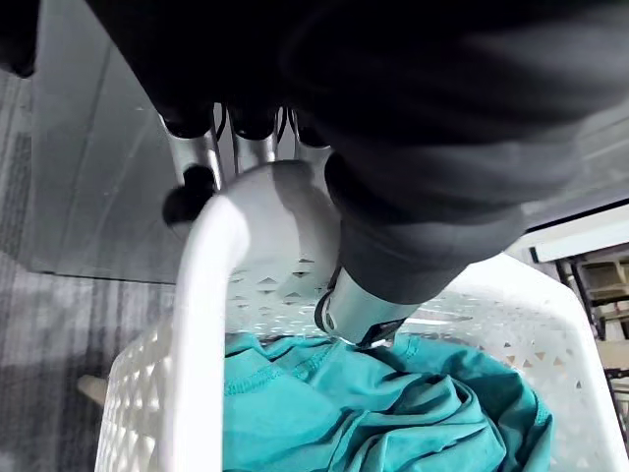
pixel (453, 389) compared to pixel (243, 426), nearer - pixel (243, 426)
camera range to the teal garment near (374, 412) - 0.18 meters
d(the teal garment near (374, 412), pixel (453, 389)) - 0.05 meters
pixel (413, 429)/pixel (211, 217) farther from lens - pixel (413, 429)
